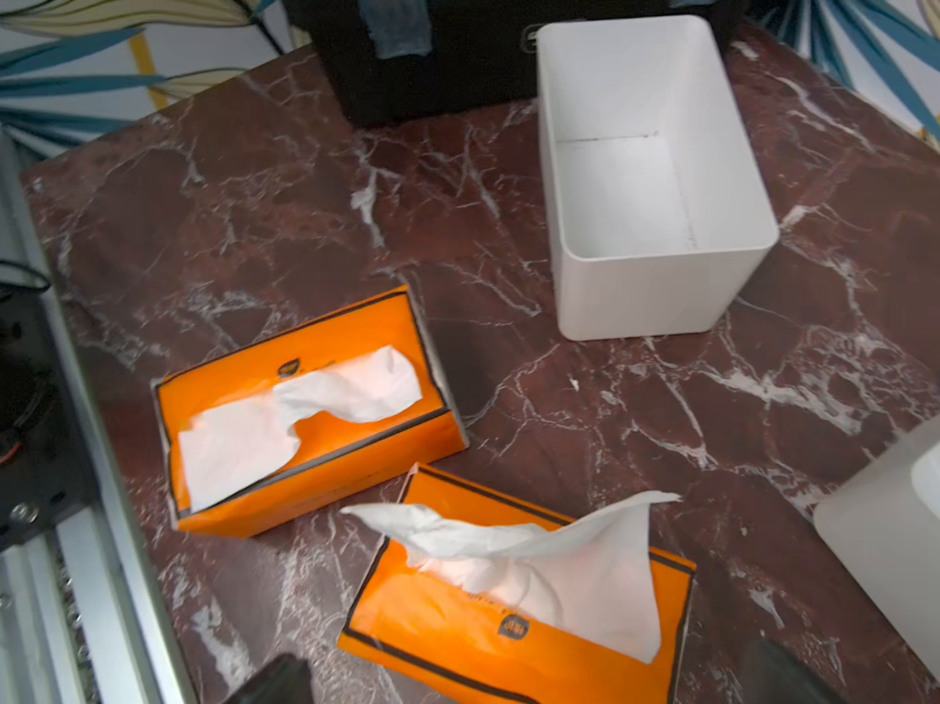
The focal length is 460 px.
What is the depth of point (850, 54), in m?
0.471
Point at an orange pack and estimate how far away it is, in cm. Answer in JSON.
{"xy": [351, 456], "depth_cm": 25.1}
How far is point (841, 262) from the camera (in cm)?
38.0
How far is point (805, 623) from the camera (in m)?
0.282
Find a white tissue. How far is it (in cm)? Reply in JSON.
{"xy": [237, 441], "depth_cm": 24.4}
